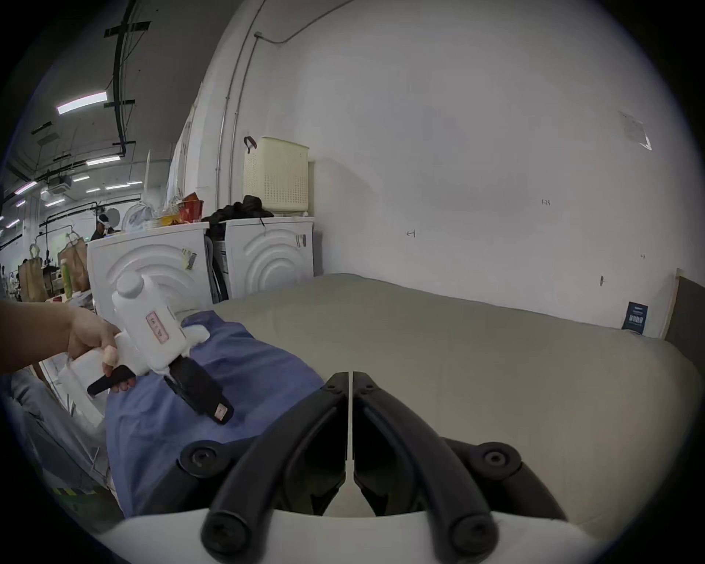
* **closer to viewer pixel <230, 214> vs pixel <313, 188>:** pixel <230, 214>
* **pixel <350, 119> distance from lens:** 1033 mm
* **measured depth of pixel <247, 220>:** 890 mm
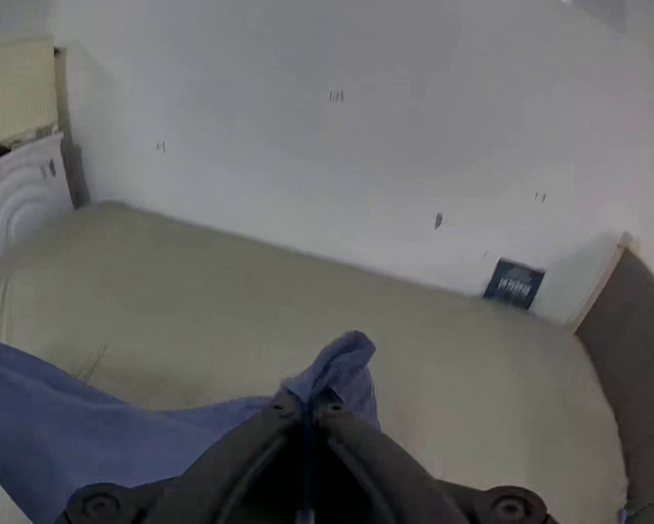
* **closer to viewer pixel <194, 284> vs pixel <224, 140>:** pixel <194, 284>
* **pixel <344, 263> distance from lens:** 881 mm
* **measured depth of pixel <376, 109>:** 681 mm
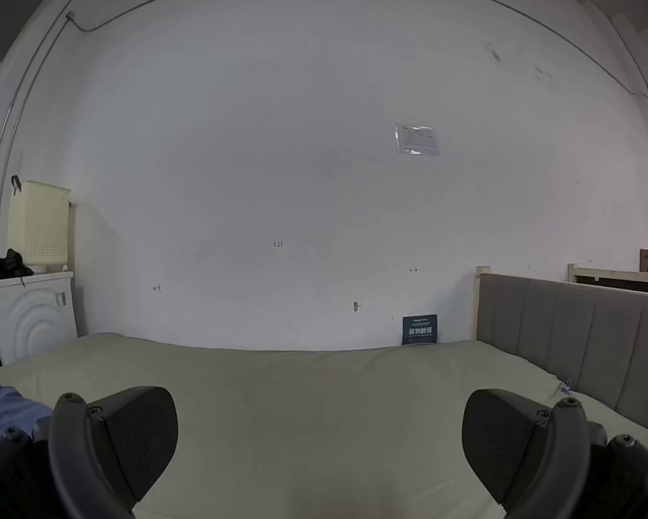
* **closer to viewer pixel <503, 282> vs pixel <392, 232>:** pixel <503, 282>
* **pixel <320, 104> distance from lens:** 1099 mm
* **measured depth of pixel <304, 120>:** 1099 mm
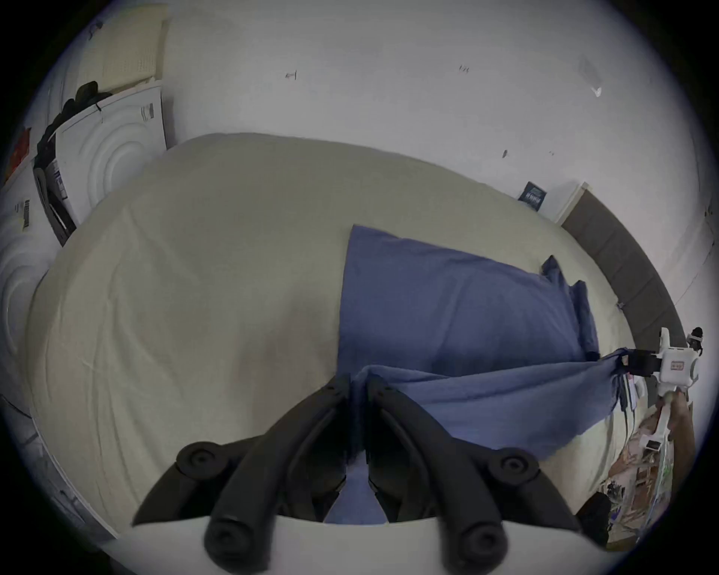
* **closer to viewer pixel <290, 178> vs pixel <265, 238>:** pixel <265, 238>
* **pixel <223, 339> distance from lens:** 180 mm
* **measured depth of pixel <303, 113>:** 642 mm
